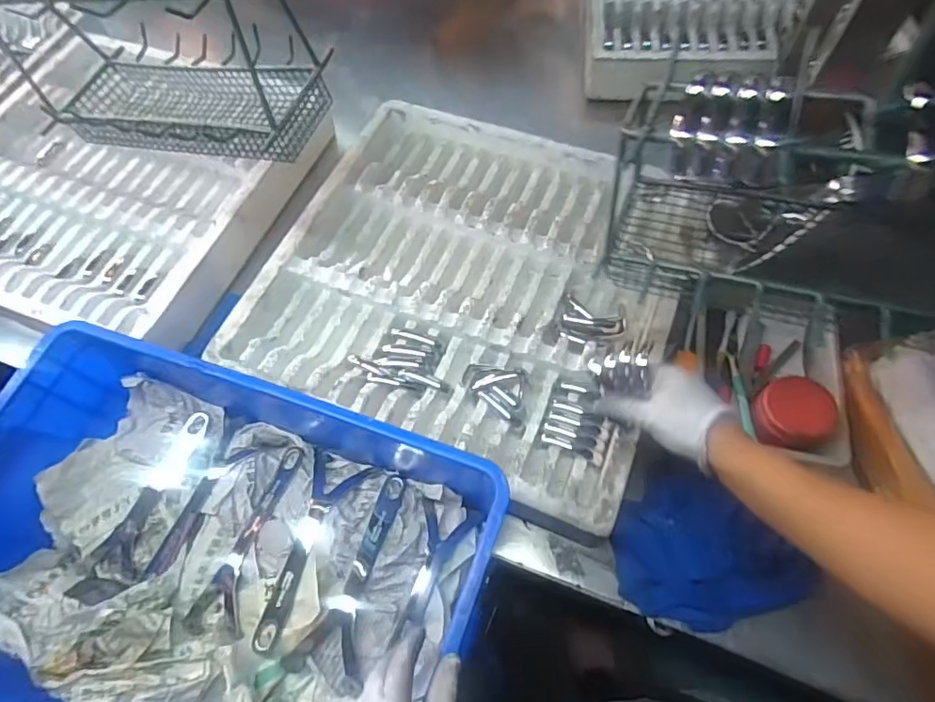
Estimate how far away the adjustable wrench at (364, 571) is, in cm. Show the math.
Opposite edges: (395, 474), (344, 676)
Physical span across the line of sight ≈ 22.7 cm
Apparent span = √((395 − 344)² + (676 − 474)²) = 208 px
Focal length ≈ 530 px
Distance = focal length × physical span ÷ apparent span = 530 × 22.7 ÷ 208 = 57.8 cm
